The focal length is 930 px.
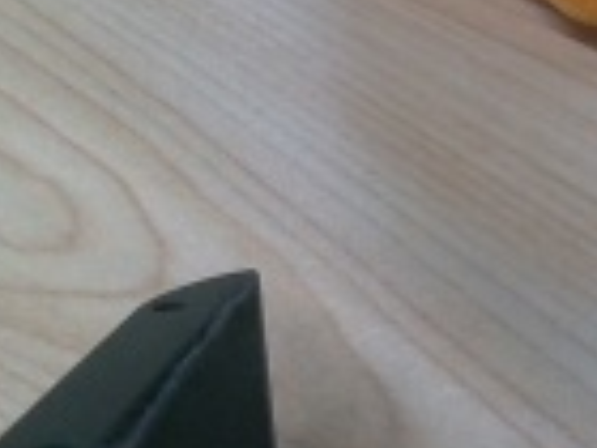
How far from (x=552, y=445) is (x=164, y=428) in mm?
50

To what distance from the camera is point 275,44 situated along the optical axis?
141 millimetres

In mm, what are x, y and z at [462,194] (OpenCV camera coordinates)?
(21, -4, 121)

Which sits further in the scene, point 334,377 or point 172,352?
point 334,377

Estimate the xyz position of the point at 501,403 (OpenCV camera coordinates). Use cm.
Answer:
(2.3, 2.1, 10.5)

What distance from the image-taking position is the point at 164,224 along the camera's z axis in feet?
0.421

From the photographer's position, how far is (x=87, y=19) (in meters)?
0.151

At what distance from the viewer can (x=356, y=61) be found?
0.136 meters

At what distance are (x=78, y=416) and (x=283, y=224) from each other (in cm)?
5.9

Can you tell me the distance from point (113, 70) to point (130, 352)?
0.249 feet

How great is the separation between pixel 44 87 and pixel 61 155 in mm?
13

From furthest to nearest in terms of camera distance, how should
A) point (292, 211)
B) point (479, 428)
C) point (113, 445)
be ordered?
1. point (292, 211)
2. point (479, 428)
3. point (113, 445)

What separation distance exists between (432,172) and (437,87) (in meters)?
0.014

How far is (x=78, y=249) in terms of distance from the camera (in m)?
0.129

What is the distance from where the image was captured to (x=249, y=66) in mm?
140

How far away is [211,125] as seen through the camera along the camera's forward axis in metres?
0.135

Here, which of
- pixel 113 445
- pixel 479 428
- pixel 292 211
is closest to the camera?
pixel 113 445

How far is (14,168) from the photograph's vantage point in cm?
13.8

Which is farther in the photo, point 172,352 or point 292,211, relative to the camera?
point 292,211

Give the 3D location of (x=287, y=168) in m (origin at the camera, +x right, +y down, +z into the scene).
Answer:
(-0.001, -0.007, 0.129)

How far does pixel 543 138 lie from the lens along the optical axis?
0.402 ft

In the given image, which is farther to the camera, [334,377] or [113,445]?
[334,377]

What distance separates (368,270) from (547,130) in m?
0.031
